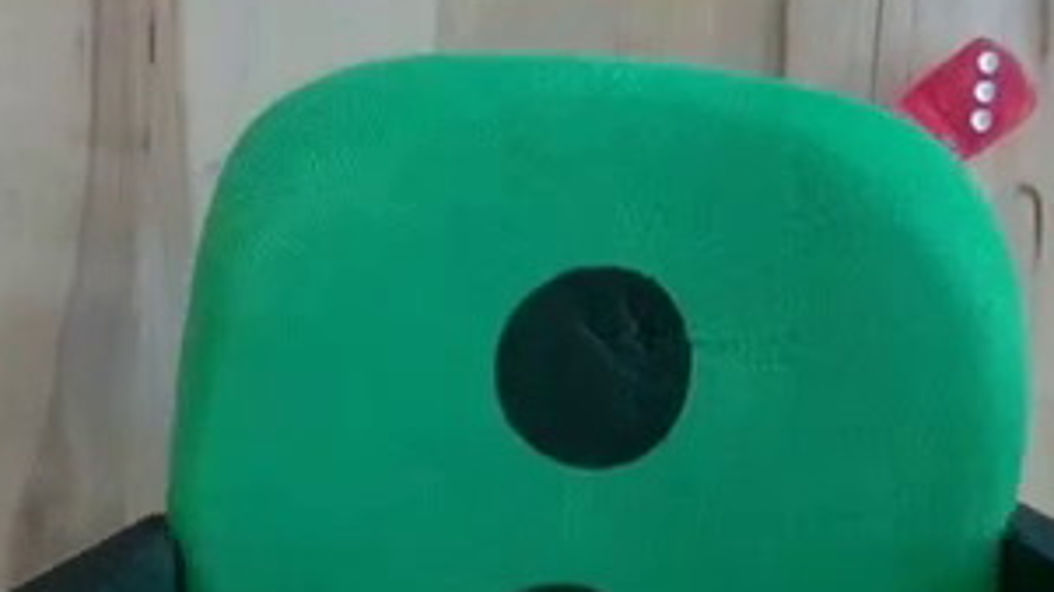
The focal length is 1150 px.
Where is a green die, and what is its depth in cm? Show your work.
Location: (607, 390)
Opposite edges: (178, 465), (998, 531)
Apparent size = √((998 - 178)² + (531 - 465)²) = 823 px
Real size ≈ 7.1 cm
Depth = focal length · real size / apparent size = 1150 · 7.1 / 823 = 9.9 cm
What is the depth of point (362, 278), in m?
0.098
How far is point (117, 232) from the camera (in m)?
0.180
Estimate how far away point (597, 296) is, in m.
0.097
